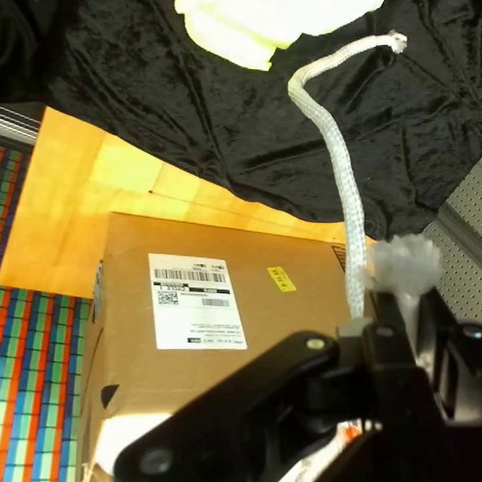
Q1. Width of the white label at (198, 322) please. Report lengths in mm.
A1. 99 mm

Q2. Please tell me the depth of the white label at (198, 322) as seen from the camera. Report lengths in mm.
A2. 568 mm

